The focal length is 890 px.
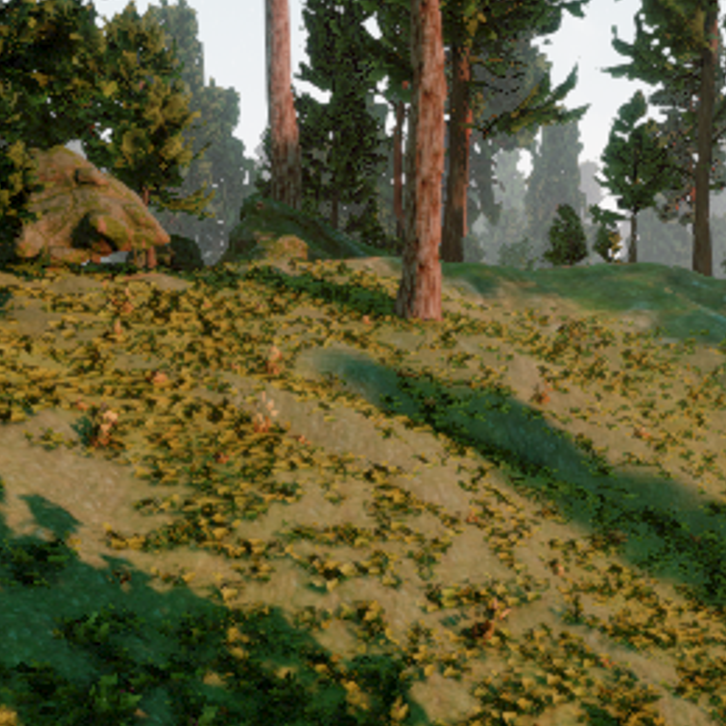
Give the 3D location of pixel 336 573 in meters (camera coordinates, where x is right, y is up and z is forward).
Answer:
(-0.45, -3.83, 15.60)

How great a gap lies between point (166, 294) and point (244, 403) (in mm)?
10369

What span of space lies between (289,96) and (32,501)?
121ft

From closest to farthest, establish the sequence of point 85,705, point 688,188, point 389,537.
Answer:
point 85,705 < point 389,537 < point 688,188

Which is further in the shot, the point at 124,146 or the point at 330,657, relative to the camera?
the point at 124,146

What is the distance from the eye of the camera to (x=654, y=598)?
62.7 ft

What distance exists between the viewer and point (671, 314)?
38445mm

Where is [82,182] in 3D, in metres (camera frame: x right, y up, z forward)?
(-9.74, 6.02, 33.10)

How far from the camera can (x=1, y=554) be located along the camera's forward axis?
13.2 m

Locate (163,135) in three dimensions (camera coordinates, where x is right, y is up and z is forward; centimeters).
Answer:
(-866, 966, 4167)

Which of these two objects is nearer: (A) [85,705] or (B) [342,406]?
(A) [85,705]

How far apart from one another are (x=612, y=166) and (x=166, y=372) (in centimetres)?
3555

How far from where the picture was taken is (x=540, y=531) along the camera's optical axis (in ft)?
68.0

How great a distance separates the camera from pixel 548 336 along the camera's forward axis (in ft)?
120

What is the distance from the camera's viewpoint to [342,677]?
539 inches

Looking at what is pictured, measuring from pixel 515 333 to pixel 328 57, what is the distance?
113ft

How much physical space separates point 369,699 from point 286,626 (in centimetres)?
195

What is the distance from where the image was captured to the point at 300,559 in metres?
15.8

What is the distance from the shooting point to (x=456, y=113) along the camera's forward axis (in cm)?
5585

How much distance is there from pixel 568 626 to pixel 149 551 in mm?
8056

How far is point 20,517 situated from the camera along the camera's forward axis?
46.3ft

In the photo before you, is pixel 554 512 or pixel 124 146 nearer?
pixel 554 512

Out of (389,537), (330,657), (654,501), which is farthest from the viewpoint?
(654,501)
